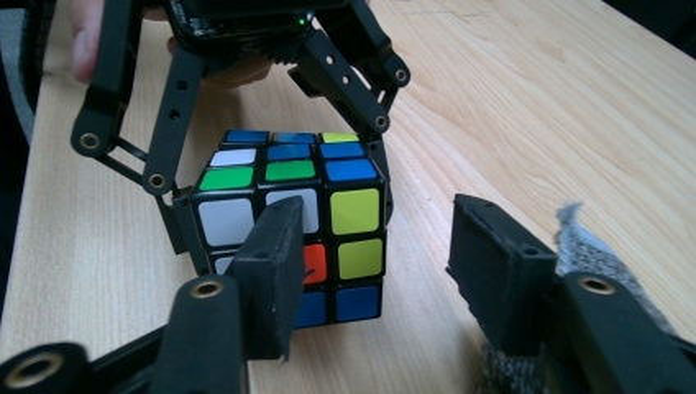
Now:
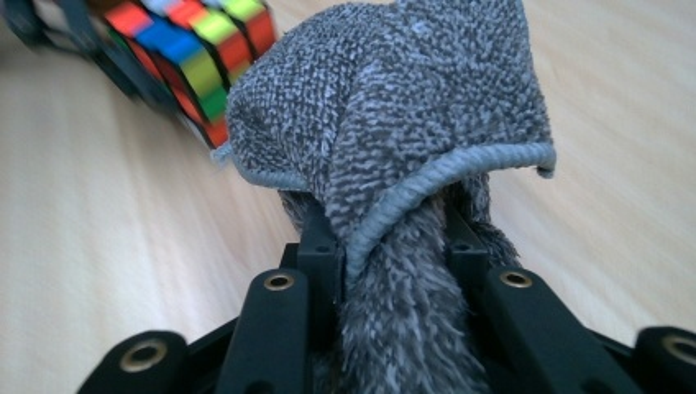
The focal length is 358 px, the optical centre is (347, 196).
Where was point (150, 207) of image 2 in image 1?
hidden
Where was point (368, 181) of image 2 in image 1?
out of view
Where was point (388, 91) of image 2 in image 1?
out of view
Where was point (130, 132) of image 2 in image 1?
hidden
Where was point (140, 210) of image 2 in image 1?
hidden
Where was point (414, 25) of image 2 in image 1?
out of view
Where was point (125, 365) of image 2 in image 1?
on the gripper
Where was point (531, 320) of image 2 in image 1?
on the gripper
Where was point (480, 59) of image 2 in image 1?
out of view
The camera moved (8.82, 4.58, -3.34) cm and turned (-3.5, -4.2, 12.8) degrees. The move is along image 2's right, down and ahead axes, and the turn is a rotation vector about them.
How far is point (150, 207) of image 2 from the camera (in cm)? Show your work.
In image 1: hidden, so can't triangulate
Depth by eye ≈ 18.6 cm
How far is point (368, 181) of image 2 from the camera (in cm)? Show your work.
In image 1: out of view, so can't triangulate
Depth by eye ≈ 7.8 cm
